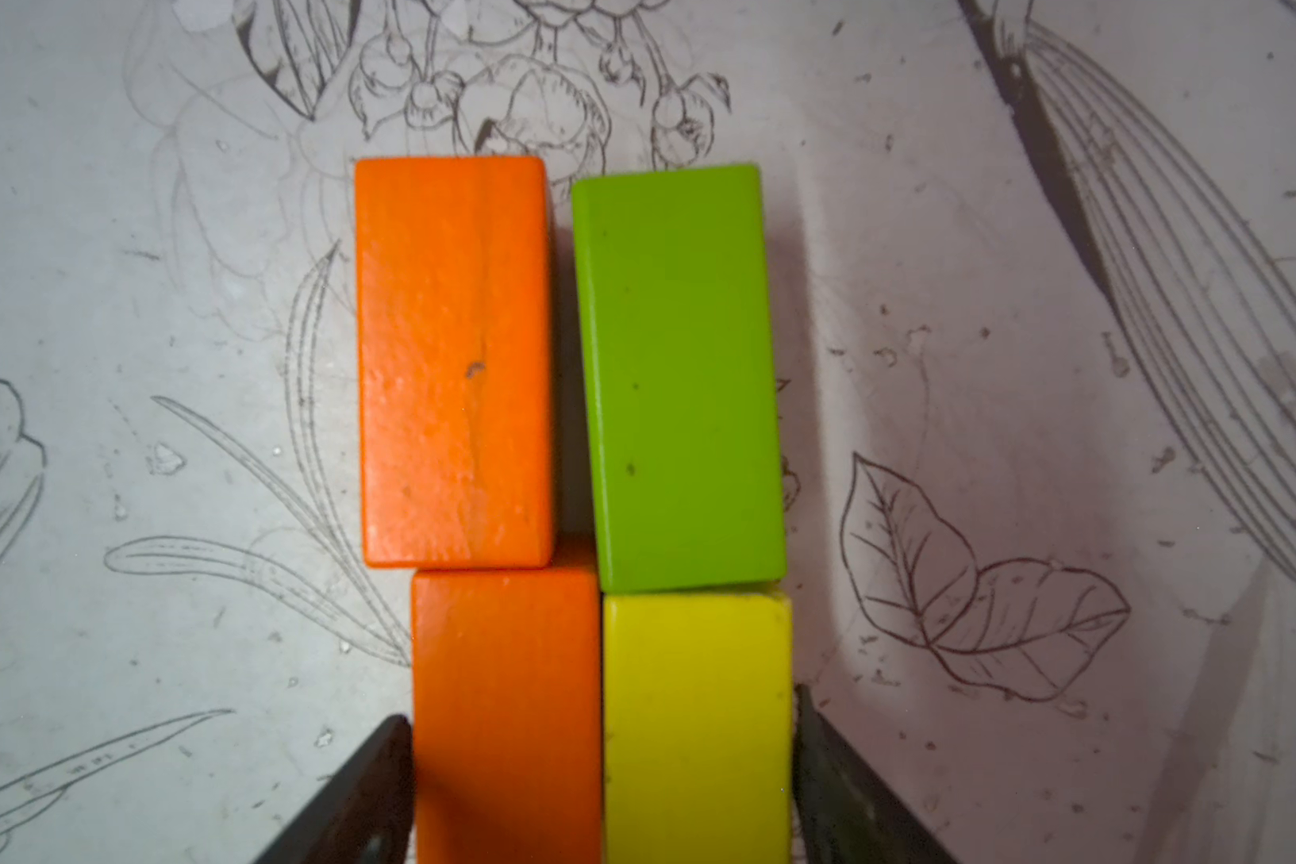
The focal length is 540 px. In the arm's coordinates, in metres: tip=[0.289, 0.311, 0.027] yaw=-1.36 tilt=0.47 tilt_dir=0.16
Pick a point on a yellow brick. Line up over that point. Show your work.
Yellow brick: at (697, 751)
Going straight down, the gripper lands at: (603, 748)
Error right in the picture ~ 0.015 m
Error up in the picture ~ 0.006 m
Picture right, in the arm's axes = (cos(yaw), sin(yaw)) = (cos(-1.36), sin(-1.36)) = (0.209, -0.978)
Picture up, in the arm's axes = (-sin(yaw), cos(yaw)) = (0.978, 0.209)
Move = error right * picture right + error up * picture up = 0.015 * (0.209, -0.978) + 0.006 * (0.978, 0.209) = (0.009, -0.013) m
Goal = tip + move = (0.289, 0.311) + (0.009, -0.013) = (0.298, 0.298) m
Length of the move = sqrt(0.009**2 + (-0.013)**2) = 0.016 m
Already lined up (within 0.02 m)? 0.016 < 0.02, so yes
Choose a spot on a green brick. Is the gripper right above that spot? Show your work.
Green brick: at (682, 378)
Going straight down, the gripper lands at: (603, 748)
Error right in the picture ~ 0.012 m
Error up in the picture ~ 0.060 m
Picture right, in the arm's axes = (cos(yaw), sin(yaw)) = (cos(-1.36), sin(-1.36)) = (0.209, -0.978)
Picture up, in the arm's axes = (-sin(yaw), cos(yaw)) = (0.978, 0.209)
Move = error right * picture right + error up * picture up = 0.012 * (0.209, -0.978) + 0.060 * (0.978, 0.209) = (0.061, 0.001) m
Goal = tip + move = (0.289, 0.311) + (0.061, 0.001) = (0.350, 0.312) m
Length of the move = sqrt(0.061**2 + 0.001**2) = 0.061 m
Lined up (within 0.02 m)? 0.061 >= 0.02, so no
